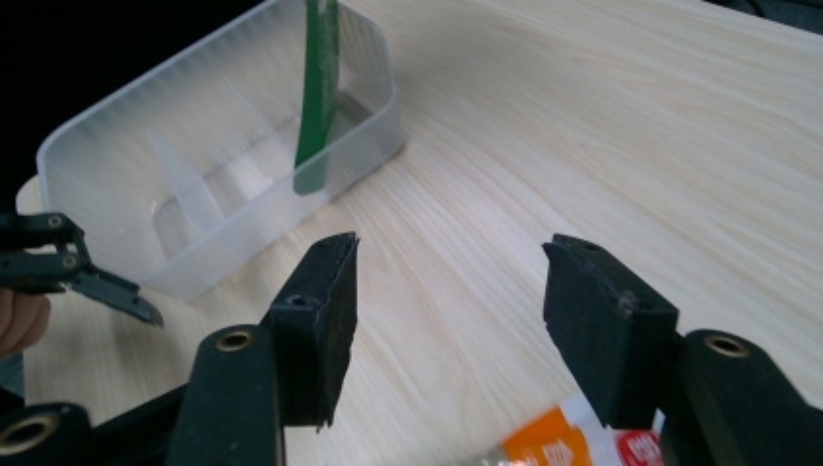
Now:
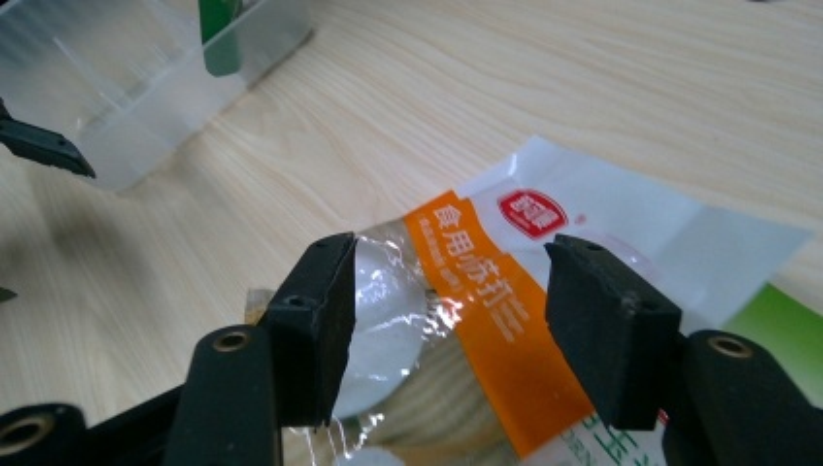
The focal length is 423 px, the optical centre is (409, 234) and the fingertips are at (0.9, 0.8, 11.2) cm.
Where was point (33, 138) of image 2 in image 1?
[109, 296]
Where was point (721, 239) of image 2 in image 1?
out of view
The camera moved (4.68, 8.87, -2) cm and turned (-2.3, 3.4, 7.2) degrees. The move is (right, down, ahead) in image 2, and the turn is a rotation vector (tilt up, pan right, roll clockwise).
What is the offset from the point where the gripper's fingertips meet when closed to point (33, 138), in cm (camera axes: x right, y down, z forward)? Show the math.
Same point in image 1: (109, 296)
Lens distortion: small
Without the rotation = (109, 296) rotated by (2.3, -3.4, -7.2) degrees = (82, 321)
Shift in y = 321 − 138 = 183 px
Pixels from centre = 321 − 234 = 87 px
Depth = (focal length × move down − pixels from centre × move ahead) ÷ shift = (423 × 8.87 − 87 × (-2)) ÷ 183 = (3752.01 − (-174)) ÷ 183 = 3926.01 ÷ 183 = 21.5 cm
Right of the camera ≈ -19.3 cm
Down from the camera ≈ -4.9 cm
Offset = (right, down, depth) − fingertips = (-19.3, -4.9, 21.5) − (0.9, 0.8, 11.2) = (-20.2, -5.7, 10.3) cm
Between the fingers? no
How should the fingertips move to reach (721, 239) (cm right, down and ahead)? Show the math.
Same point in image 1: out of view, so can't triangulate
Estimated depth ≈ 12.9 cm
Right of the camera = (x − centre x) × depth ÷ focal length = (721 − 409) × 12.9 ÷ 423 = 9.5 cm
Down from the camera = (y − centre y) × depth ÷ focal length = (239 − 234) × 12.9 ÷ 423 = 0.2 cm
Offset = (right, down, depth) − fingertips = (9.5, 0.2, 12.9) − (0.9, 0.8, 11.2) = (8.6, -0.6, 1.7) cm
Between the fingers? no
